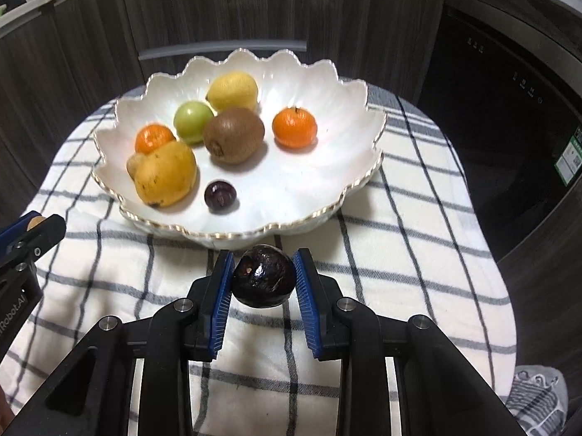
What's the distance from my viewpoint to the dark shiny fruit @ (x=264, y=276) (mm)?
I'd estimate 105 mm.

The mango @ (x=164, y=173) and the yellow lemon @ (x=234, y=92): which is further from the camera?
The farther one is the yellow lemon.

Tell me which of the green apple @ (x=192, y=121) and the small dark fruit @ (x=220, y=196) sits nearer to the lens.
The small dark fruit is in front.

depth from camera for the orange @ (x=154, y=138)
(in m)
Roughly 0.238 m from the viewpoint.

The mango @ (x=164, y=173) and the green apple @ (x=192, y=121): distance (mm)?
They're about 86 mm apart.

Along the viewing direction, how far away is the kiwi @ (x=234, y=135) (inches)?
Around 9.0 in.

